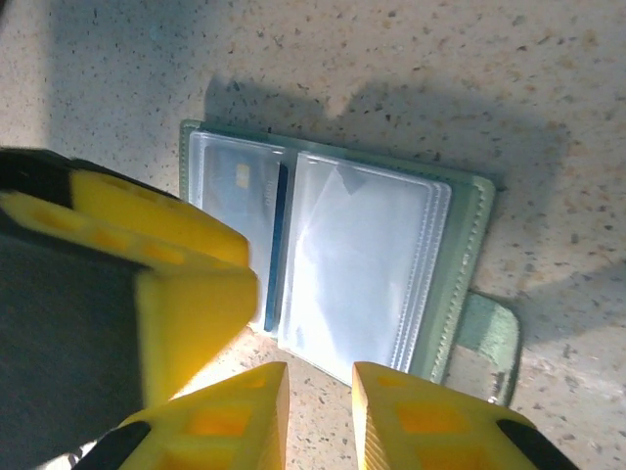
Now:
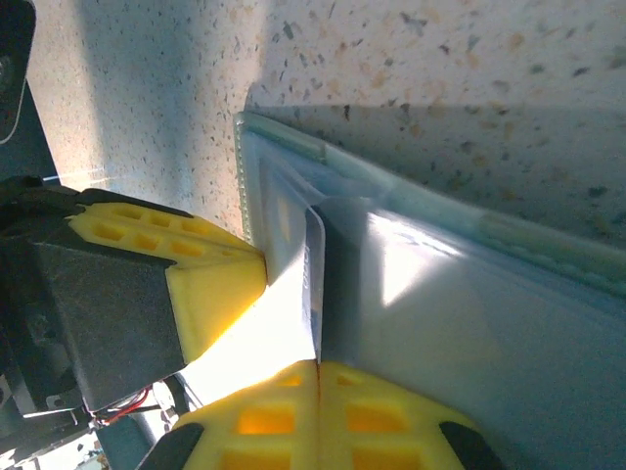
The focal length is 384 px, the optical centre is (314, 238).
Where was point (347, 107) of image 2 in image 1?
[270, 128]
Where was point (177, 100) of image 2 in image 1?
[144, 126]
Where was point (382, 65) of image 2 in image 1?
[288, 106]
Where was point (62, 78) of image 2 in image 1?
[3, 107]
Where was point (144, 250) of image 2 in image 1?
moved
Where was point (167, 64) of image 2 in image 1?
[139, 100]
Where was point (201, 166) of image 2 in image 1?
[159, 173]
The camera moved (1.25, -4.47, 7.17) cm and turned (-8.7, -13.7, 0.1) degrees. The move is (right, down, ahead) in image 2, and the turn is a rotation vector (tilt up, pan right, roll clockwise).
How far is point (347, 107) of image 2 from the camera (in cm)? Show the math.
Match in image 1: (270, 128)
Lens distortion: small
Without the rotation = (270, 128) rotated by (8.7, 13.7, -0.1) degrees = (362, 61)
Parallax in y = 61 - 107 = -46 px
Pixels from centre = 61 - 238 = -177 px
Depth = (focal length · move down - pixels from centre · move ahead) / parallax = (384 · (-4.47) - (-177) · 7.17) / (-46) = (-1716.48 - (-1269.09)) / (-46) = -447.39 / (-46) = 9.7 cm
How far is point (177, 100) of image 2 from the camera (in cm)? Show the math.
Match in image 1: (144, 126)
Lens distortion: small
Without the rotation = (144, 126) rotated by (8.7, 13.7, -0.1) degrees = (239, 70)
Parallax in x = 239 - 177 = 62 px
Pixels from centre = 239 - 314 = -75 px
Depth = (focal length · move right - pixels from centre · move ahead) / parallax = (384 · 1.25 - (-75) · 7.17) / 62 = (480 - (-537.75)) / 62 = 1017.75 / 62 = 16.4 cm
